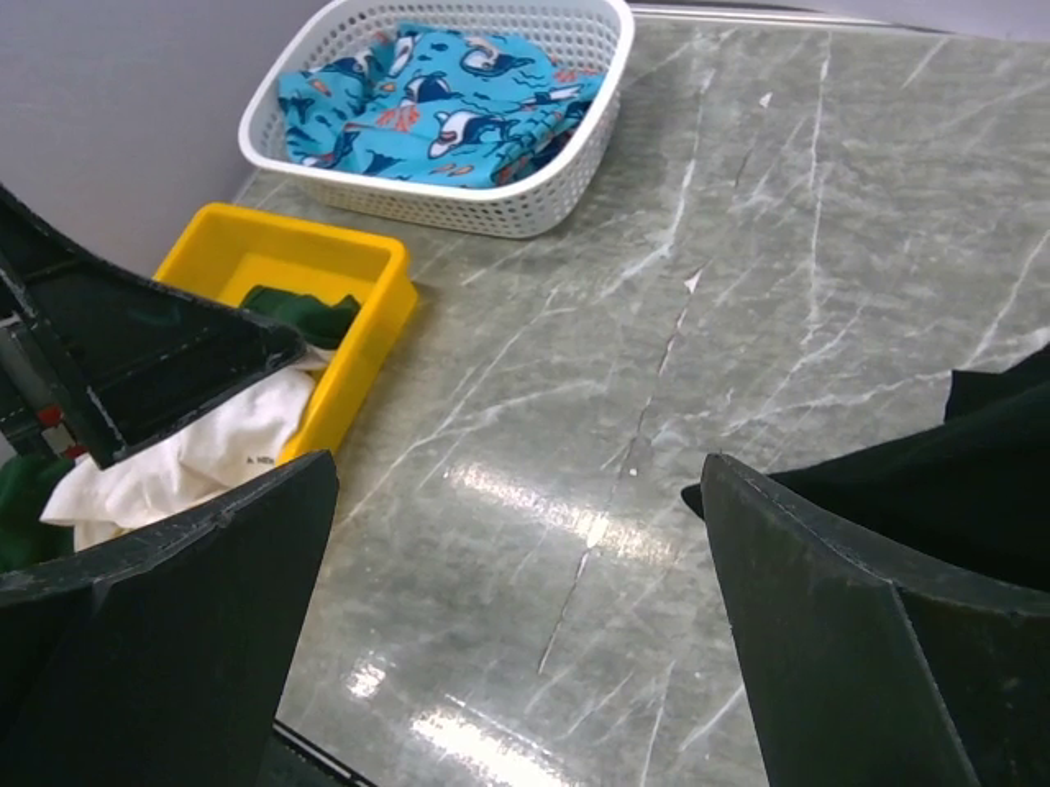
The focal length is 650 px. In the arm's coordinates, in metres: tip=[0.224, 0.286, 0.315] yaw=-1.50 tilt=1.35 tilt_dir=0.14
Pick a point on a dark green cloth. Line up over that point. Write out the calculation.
Dark green cloth: pixel (322, 323)
Where the gripper would land: (671, 623)
Offset right in the picture ≈ -0.236 m
Offset up in the picture ≈ 0.215 m
Picture right, in the arm's axes = (cos(yaw), sin(yaw)) = (cos(-1.50), sin(-1.50)) = (0.071, -0.997)
Picture up, in the arm's axes = (-sin(yaw), cos(yaw)) = (0.997, 0.071)
Move = offset right × picture right + offset up × picture up = -0.236 × (0.071, -0.997) + 0.215 × (0.997, 0.071) = (0.198, 0.251) m
Target = tip + move = (0.224, 0.286) + (0.198, 0.251) = (0.422, 0.537) m
Length of the move = √(0.198² + 0.251²) = 0.320 m
Lined up already (within 0.02 m)? 0.320 ≥ 0.02, so no
